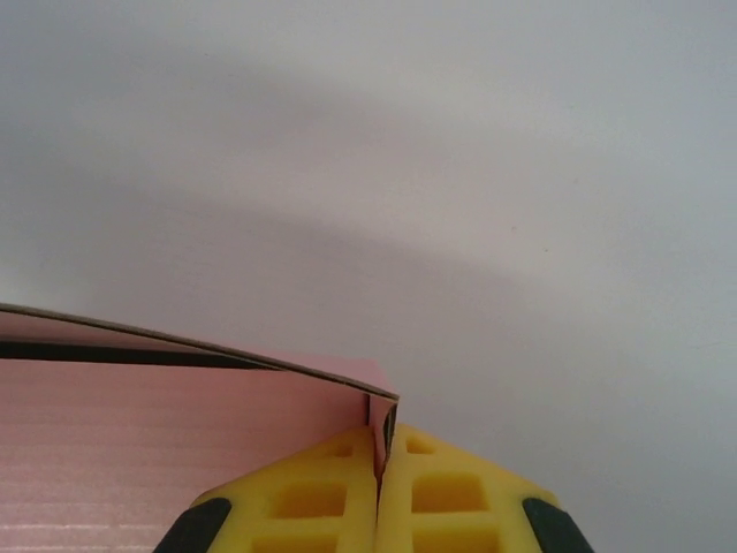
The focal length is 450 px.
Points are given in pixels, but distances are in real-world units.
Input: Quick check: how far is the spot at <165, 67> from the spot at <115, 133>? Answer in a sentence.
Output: The spot at <165, 67> and the spot at <115, 133> sit about 51 millimeters from each other.
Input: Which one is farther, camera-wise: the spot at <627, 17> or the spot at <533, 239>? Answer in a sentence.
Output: Between the spot at <627, 17> and the spot at <533, 239>, the more distant from the lens is the spot at <627, 17>.
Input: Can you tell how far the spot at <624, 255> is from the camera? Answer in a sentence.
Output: From the viewpoint of this photo, the spot at <624, 255> is 242 millimeters away.
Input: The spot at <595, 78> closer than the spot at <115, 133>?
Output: Nope
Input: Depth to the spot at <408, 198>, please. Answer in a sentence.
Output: The distance from the camera to the spot at <408, 198> is 240 millimeters.
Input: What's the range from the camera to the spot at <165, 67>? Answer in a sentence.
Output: The photo places the spot at <165, 67> at a depth of 255 millimeters.
